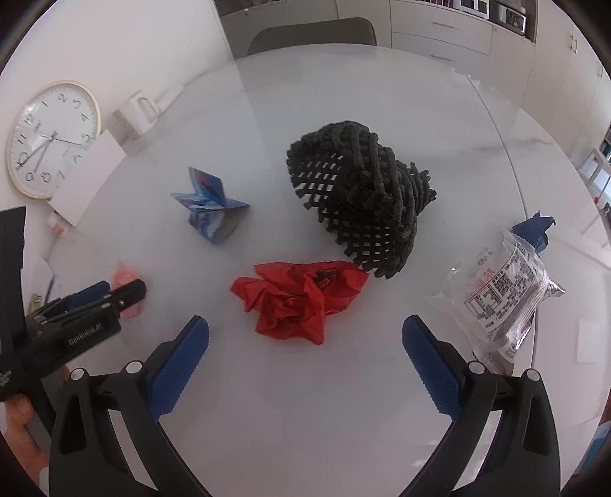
A string stretched from pixel (x=241, y=197) to pixel (x=321, y=265) would measure thirteen centimetres.
Pixel (x=229, y=393) has a depth from the camera of fourteen centimetres.
Pixel (x=172, y=377) lies at roughly seven centimetres from the camera.
The depth of pixel (x=241, y=197) is twenty-three centimetres.
The real-world distance between pixel (x=172, y=377) and pixel (x=229, y=393) is approximately nine centimetres.
